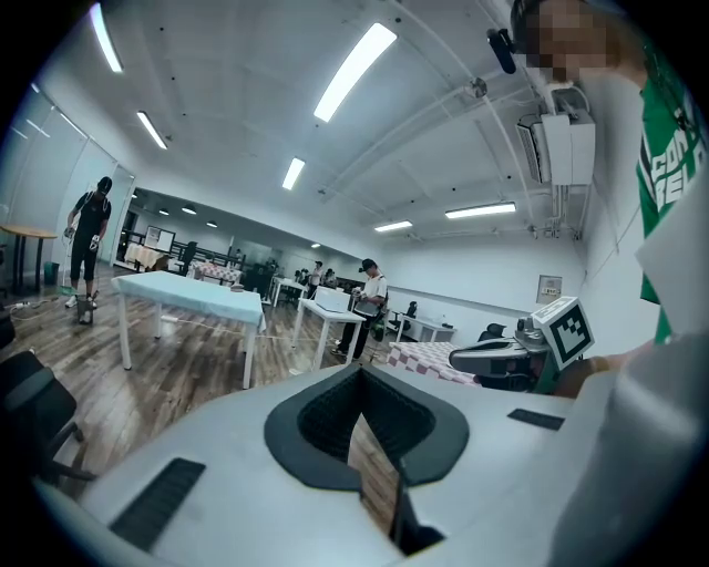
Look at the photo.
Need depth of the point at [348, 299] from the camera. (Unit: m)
2.131 m.
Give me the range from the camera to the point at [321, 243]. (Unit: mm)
4915 mm.
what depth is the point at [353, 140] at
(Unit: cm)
236.3 cm.
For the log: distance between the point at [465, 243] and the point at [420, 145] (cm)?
265.1 cm.
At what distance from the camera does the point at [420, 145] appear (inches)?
82.5 in.
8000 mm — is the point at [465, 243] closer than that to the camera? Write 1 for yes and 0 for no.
1
